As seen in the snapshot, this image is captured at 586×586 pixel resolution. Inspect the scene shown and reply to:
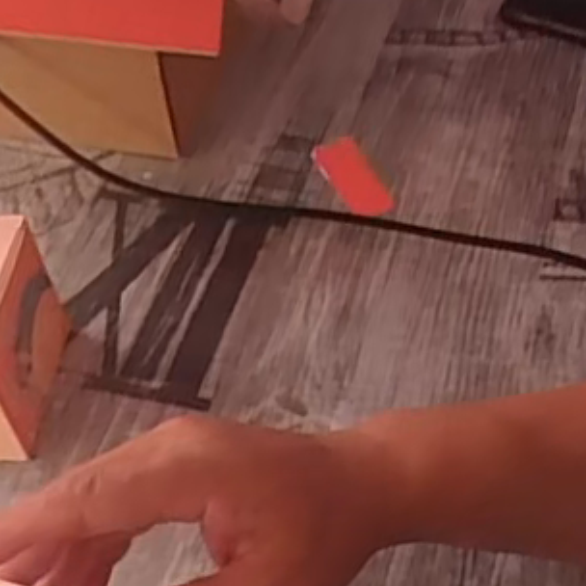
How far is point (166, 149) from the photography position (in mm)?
678

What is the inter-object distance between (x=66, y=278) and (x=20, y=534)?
28.2 cm

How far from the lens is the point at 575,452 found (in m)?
0.426

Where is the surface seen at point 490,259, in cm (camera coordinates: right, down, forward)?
(11.0, -1.9, 59.5)

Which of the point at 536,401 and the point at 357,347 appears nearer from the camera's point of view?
the point at 536,401

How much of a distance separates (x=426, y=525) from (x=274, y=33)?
40.0 centimetres

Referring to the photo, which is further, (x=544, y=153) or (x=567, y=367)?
(x=544, y=153)

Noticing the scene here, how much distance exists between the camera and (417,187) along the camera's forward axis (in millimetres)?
653

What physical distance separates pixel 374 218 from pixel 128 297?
5.75 inches

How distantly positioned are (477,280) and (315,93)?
18.8 cm

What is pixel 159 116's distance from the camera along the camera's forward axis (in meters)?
0.658

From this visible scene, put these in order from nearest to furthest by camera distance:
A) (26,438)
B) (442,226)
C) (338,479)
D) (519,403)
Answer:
(338,479) < (519,403) < (26,438) < (442,226)

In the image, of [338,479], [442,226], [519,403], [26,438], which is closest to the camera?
[338,479]

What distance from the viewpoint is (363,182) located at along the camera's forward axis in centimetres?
65.6

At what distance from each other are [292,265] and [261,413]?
0.347ft

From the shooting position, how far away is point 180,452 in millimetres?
374

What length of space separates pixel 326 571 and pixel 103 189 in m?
0.348

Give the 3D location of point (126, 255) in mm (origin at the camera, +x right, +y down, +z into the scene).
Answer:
(-96, -22, 632)

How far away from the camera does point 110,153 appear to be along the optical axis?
0.685 meters

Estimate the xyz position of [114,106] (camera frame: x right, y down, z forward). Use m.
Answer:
(-0.107, -0.112, 0.656)

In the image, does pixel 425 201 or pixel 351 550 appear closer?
pixel 351 550

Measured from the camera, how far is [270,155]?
677mm

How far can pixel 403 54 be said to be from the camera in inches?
29.01
